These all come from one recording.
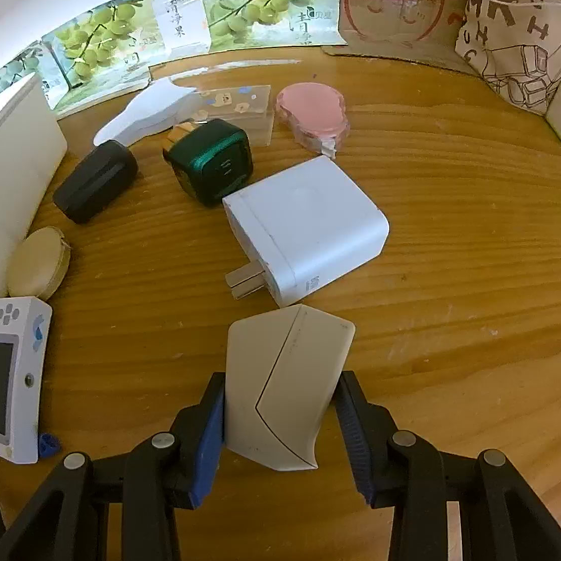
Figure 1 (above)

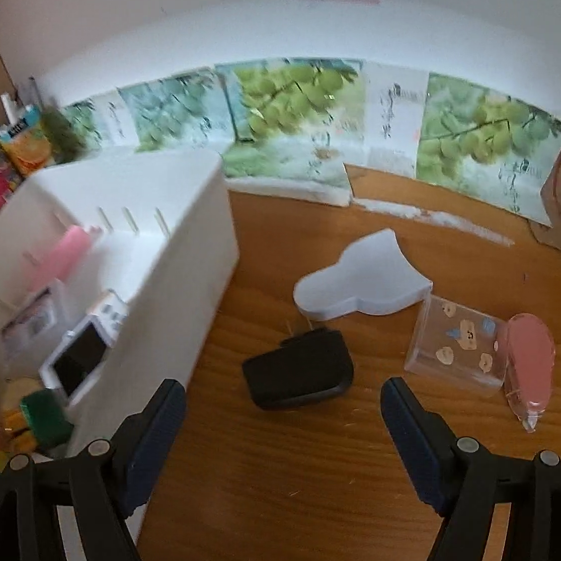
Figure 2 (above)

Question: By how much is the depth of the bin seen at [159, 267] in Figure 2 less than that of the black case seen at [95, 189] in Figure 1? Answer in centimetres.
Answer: 2.5 cm

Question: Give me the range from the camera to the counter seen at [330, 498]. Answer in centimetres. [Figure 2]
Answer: ~14.4 cm

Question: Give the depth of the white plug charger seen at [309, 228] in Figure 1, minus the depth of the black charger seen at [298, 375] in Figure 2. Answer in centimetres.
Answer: -4.1 cm

